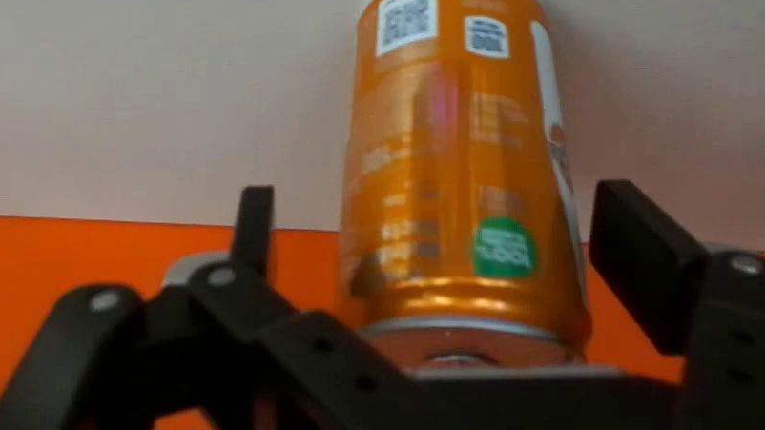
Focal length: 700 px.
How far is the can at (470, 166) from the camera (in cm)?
16.3
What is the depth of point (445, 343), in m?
0.135
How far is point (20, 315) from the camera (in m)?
0.310
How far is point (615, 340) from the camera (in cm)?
28.8
